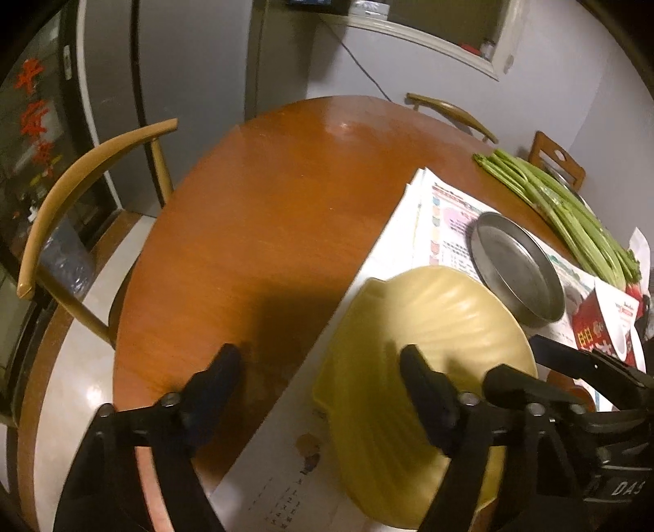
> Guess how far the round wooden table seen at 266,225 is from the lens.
From where the picture was taken, the round wooden table seen at 266,225 is about 0.19m away.
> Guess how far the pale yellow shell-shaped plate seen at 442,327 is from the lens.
From where the picture was taken, the pale yellow shell-shaped plate seen at 442,327 is about 0.15m away.
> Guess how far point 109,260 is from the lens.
From where the picture was taken, point 109,260 is about 0.97m away.
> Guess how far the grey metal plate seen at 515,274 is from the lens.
From where the picture was taken, the grey metal plate seen at 515,274 is about 0.21m away.
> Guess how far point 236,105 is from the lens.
From where the picture was taken, point 236,105 is about 0.59m away.
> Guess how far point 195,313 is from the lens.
From where the picture was taken, point 195,313 is about 0.14m away.
